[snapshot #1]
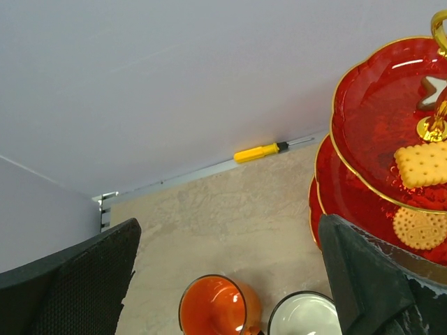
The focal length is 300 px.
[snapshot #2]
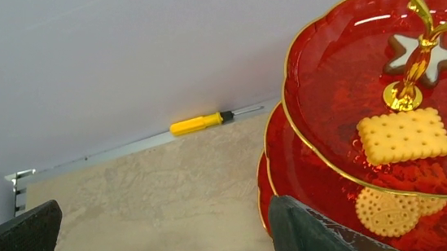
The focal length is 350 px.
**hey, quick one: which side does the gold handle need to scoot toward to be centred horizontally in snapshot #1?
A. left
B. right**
A.

